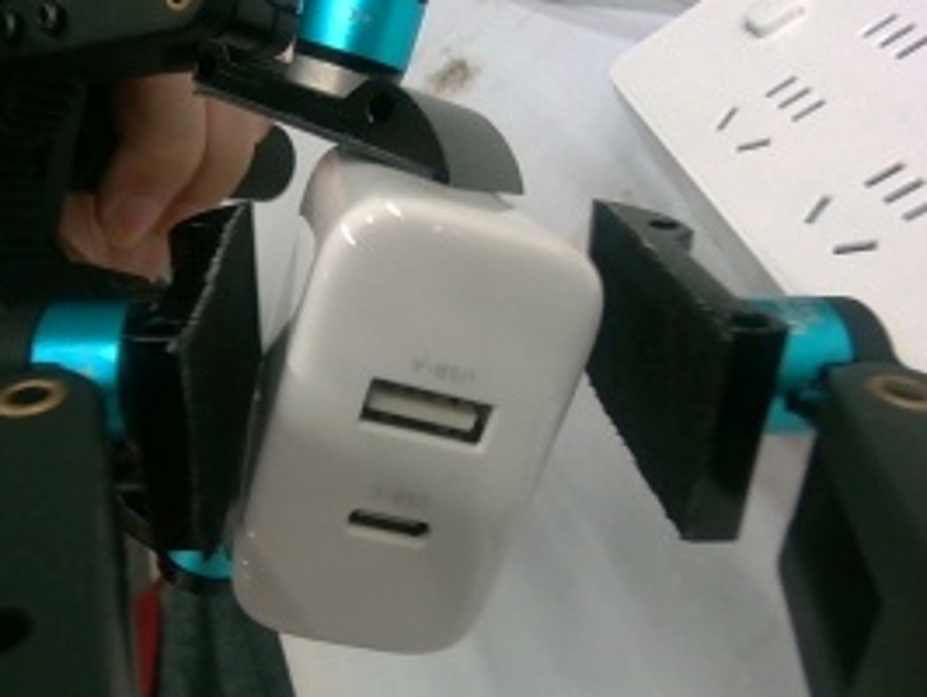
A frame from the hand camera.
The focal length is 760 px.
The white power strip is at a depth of 17 centimeters.
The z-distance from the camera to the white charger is 9 centimeters.
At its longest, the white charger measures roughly 7 centimeters.
